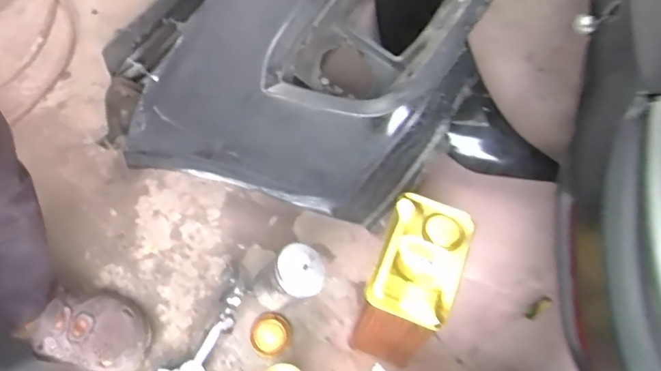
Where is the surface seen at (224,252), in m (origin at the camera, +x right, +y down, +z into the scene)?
(-0.182, 0.115, 0.941)

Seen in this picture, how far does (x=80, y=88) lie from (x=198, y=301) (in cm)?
53.3

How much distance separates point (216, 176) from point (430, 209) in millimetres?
385

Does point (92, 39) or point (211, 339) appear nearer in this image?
point (211, 339)

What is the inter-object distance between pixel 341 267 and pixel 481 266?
0.248 m

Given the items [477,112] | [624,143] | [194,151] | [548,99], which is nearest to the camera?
[624,143]

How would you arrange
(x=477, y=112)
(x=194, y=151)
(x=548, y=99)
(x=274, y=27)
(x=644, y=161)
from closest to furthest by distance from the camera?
(x=644, y=161)
(x=274, y=27)
(x=194, y=151)
(x=477, y=112)
(x=548, y=99)

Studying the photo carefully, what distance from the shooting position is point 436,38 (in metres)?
0.839

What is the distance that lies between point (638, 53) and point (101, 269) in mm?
832

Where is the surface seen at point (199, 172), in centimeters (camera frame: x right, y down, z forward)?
(-22.1, -2.1, 92.8)

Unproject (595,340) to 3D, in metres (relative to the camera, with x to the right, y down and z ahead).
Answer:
(0.270, 0.158, 0.560)

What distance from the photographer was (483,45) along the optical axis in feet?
3.969

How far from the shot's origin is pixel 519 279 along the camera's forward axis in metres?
0.949

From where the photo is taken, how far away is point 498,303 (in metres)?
0.939

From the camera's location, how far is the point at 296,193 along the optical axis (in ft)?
2.880

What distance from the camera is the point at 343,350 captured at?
88.2 centimetres

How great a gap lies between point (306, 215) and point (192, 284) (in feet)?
0.746

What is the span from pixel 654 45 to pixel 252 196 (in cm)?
66.3

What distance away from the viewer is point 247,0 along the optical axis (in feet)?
2.608

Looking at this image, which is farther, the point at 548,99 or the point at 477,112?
the point at 548,99

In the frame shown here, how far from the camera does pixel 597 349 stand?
55.7cm

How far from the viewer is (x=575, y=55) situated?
3.785 ft

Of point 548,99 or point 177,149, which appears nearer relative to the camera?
point 177,149
